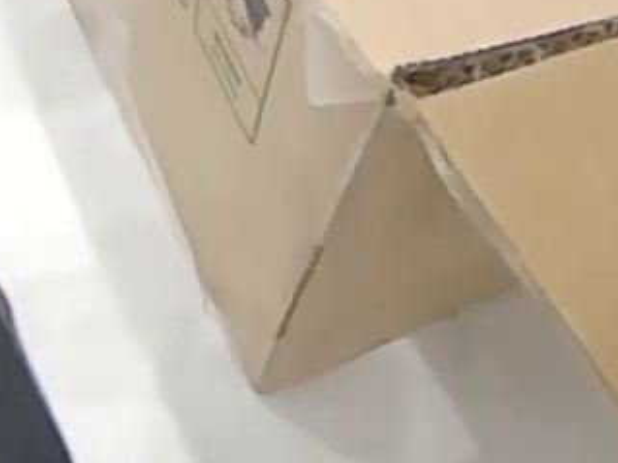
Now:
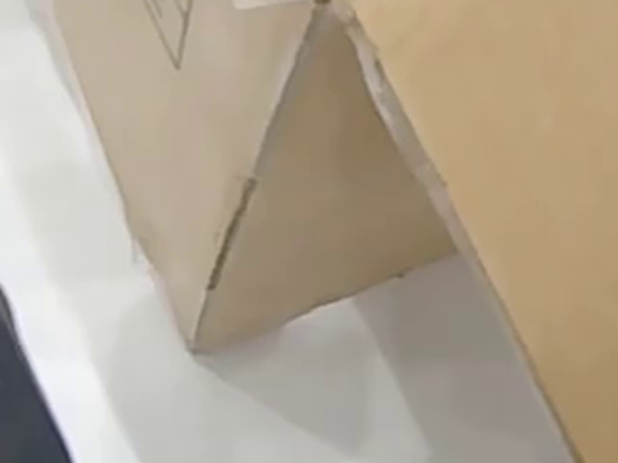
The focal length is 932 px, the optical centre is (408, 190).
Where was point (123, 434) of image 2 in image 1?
out of view
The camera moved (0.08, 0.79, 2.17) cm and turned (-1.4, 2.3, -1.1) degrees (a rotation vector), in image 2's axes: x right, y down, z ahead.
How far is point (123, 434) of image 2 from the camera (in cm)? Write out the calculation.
In image 1: out of view, so can't triangulate
Depth by eye ≈ 24.5 cm
